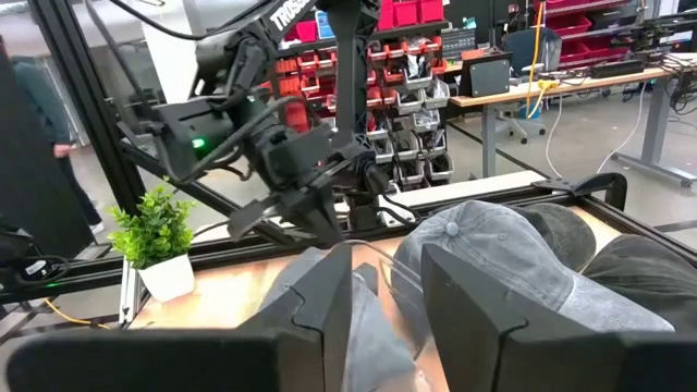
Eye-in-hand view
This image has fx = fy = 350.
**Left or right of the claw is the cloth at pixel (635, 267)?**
right

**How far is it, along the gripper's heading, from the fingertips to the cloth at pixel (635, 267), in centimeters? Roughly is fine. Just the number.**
20

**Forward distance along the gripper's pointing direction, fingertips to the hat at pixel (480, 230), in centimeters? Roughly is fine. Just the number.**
24

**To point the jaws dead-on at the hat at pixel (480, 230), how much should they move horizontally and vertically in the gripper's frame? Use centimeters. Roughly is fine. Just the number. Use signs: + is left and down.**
[-13, 11]

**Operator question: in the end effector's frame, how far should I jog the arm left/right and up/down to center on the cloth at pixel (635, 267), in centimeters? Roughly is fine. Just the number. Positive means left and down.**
[-27, 13]

